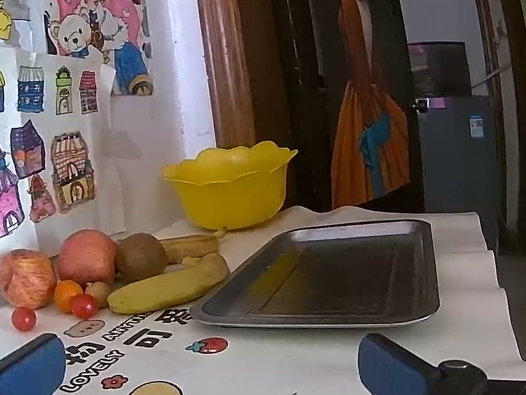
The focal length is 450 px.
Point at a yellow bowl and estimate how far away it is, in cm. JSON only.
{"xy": [235, 189], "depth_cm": 63.6}
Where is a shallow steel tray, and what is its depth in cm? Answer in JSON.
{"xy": [369, 274], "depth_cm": 42.5}
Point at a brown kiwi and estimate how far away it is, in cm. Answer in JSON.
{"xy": [140, 255], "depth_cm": 49.4}
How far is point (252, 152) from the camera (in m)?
0.780
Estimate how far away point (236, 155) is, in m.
0.788
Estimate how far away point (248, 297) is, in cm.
42.0
